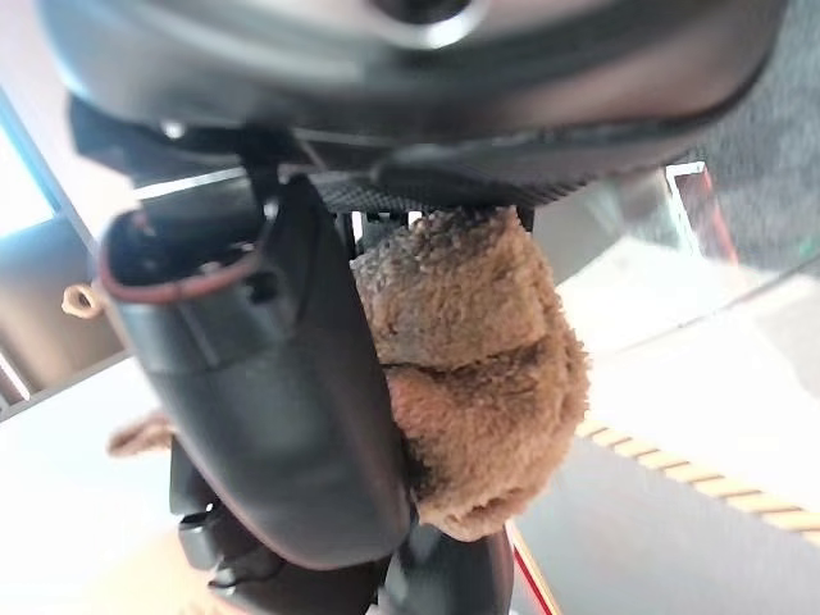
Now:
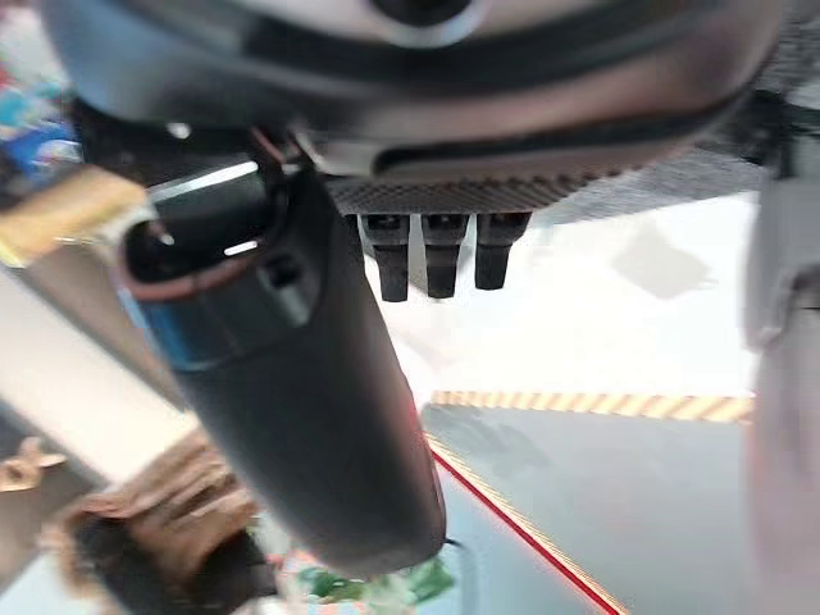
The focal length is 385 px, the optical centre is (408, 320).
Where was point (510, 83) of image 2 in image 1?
on the gripper
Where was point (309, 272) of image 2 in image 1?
on the gripper
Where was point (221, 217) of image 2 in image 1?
on the gripper
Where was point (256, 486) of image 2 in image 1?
on the gripper
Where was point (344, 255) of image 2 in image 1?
on the gripper
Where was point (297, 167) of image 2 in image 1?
on the gripper
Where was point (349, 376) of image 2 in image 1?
on the gripper
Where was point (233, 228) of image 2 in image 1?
on the gripper
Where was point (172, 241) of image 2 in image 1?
on the gripper
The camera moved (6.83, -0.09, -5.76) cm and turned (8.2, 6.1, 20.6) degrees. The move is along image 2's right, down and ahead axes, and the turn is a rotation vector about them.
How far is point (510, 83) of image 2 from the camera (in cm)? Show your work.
In image 1: it moves with the camera, so can't triangulate
Depth by eye ≈ 4.9 cm
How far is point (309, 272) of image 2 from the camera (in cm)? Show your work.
In image 1: it moves with the camera, so can't triangulate
Depth by eye ≈ 6.0 cm
